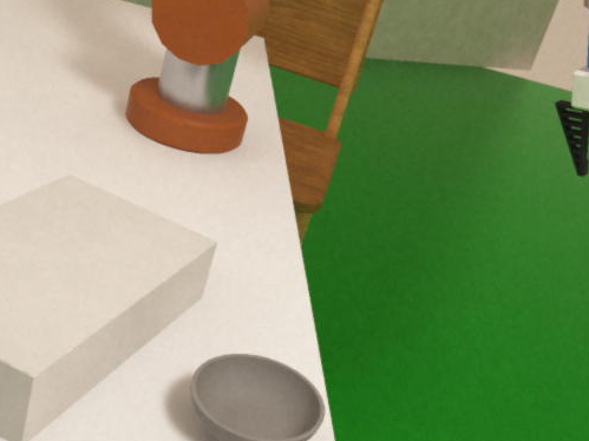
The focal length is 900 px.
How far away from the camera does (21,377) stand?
49.7 cm

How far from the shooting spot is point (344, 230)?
2757 mm

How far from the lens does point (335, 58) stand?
201.5cm

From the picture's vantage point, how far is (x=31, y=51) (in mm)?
1082

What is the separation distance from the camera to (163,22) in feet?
2.965

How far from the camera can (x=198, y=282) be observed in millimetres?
683

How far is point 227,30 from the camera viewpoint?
895 mm

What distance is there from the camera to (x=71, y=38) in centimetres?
116.3

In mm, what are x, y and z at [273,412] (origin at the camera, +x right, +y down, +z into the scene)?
(-14, 127, 598)

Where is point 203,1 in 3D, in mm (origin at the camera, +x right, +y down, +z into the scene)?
(-88, -212, 888)

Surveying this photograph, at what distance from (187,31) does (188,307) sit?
1.099 ft
